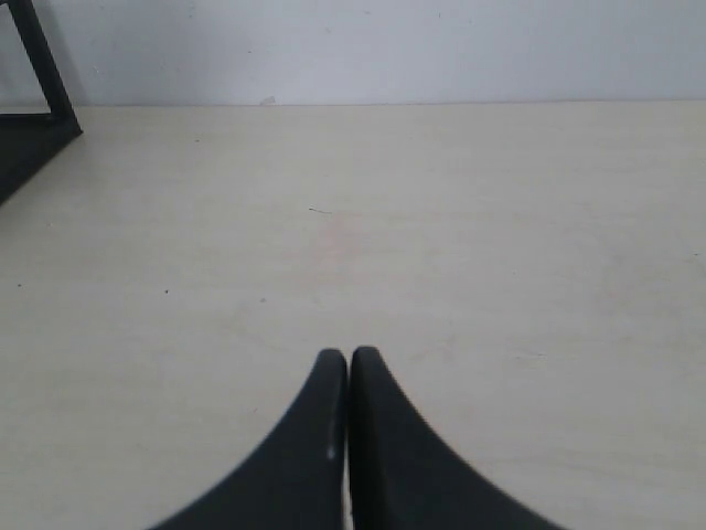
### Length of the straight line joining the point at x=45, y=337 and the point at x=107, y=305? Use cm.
about 4.4 centimetres

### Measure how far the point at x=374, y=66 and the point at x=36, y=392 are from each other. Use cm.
about 48.4 centimetres

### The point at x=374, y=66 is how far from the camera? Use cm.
about 64.8 centimetres

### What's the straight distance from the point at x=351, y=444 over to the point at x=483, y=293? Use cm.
about 30.5 centimetres

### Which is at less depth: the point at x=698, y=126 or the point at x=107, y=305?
the point at x=107, y=305

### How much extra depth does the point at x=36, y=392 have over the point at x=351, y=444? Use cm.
about 24.6 centimetres

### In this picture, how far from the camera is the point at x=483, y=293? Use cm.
about 38.8 centimetres

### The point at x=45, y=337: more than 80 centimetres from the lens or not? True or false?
false

